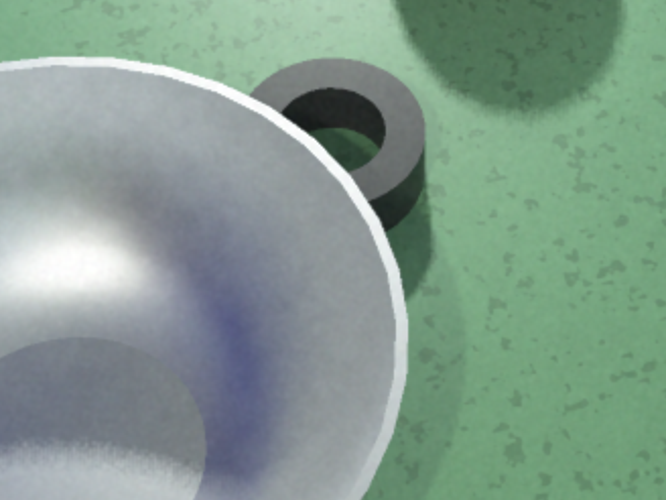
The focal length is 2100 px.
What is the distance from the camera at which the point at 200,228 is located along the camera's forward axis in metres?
0.582

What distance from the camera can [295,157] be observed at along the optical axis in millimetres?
555

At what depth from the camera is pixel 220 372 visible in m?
0.575

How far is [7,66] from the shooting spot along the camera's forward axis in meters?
0.568

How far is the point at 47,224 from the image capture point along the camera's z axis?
1.932 feet

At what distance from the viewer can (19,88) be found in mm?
572

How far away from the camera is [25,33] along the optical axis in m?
0.655
